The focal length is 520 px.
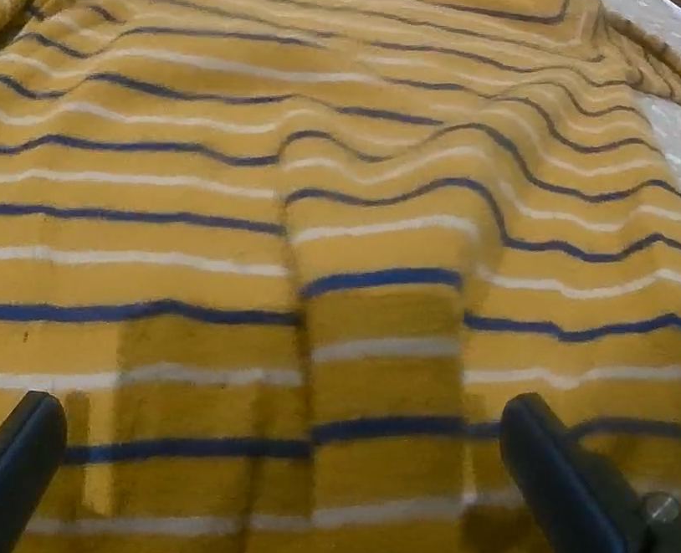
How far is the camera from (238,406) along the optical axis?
0.127m

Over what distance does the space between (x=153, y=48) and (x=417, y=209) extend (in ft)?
0.462

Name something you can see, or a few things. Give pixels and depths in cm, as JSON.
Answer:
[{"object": "sweater", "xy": [290, 220], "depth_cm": 16.4}]

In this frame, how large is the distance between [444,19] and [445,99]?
0.360 ft

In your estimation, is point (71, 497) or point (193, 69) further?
point (193, 69)

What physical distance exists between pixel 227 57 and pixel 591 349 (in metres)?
0.193

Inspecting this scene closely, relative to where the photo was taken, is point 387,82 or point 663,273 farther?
point 387,82

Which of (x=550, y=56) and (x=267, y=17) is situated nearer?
(x=267, y=17)

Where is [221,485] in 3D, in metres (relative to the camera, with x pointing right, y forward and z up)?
(-0.028, 0.115, -0.051)

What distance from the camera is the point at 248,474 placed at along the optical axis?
11.9 centimetres

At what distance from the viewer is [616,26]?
363mm

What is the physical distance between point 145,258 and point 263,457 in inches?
2.63

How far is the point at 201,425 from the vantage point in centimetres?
12.1

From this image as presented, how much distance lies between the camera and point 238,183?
174mm

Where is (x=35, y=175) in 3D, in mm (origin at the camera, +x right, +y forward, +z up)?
(-104, 152, 34)

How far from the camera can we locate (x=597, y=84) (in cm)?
29.3

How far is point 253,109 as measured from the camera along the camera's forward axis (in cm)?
20.2

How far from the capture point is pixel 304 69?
0.747 ft
